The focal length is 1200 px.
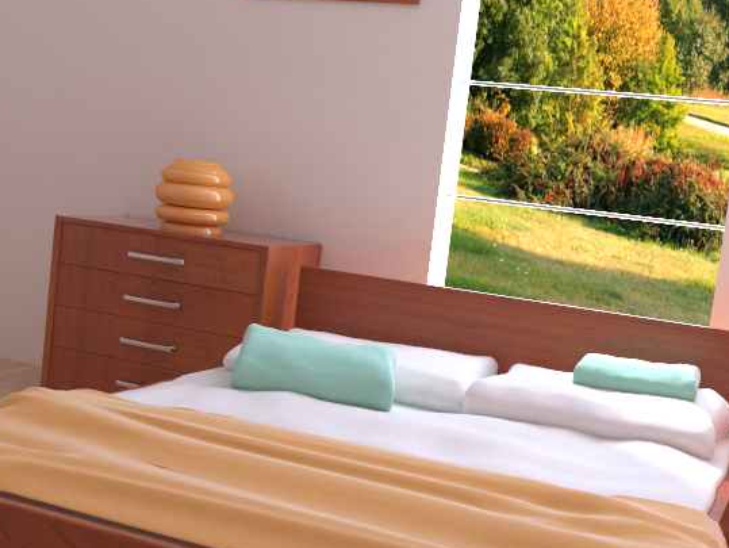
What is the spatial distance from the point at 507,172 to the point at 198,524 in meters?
4.24

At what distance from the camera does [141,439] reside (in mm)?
2277

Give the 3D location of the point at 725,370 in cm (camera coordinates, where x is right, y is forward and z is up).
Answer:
(100, 340, -27)

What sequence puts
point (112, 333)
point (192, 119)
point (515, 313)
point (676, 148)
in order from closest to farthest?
point (515, 313) → point (112, 333) → point (192, 119) → point (676, 148)

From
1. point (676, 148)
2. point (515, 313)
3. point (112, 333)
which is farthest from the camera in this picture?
point (676, 148)

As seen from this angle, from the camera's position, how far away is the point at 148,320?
3900mm

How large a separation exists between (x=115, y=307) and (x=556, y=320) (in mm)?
1441

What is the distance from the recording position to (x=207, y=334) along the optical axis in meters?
3.82

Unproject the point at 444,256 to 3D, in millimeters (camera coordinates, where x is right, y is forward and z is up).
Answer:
(269, 4100, 59)

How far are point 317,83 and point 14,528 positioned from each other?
8.08 feet

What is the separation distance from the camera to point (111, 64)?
4383 millimetres

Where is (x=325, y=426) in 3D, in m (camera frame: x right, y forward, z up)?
(-0.09, 2.70, -0.34)

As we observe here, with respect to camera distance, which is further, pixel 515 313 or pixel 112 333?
pixel 112 333

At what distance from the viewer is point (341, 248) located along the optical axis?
13.4 feet

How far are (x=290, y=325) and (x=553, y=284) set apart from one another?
2.27 m

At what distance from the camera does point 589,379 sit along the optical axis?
316 centimetres

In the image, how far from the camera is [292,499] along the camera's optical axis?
80.3 inches

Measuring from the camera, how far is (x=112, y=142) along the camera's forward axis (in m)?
4.40

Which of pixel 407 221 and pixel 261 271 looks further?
pixel 407 221

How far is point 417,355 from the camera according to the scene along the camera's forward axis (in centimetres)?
341

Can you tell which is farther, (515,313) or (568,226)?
(568,226)

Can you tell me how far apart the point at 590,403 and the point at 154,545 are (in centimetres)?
148

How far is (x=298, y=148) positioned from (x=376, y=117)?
11.9 inches
